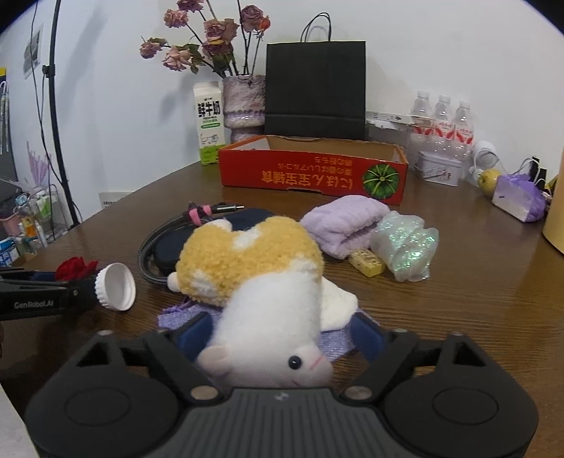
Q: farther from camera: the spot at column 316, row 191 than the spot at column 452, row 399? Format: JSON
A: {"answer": true}
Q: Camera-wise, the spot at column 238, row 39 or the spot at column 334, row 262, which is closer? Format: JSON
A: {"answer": "spot at column 334, row 262"}
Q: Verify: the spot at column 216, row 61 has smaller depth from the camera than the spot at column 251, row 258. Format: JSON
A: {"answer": false}
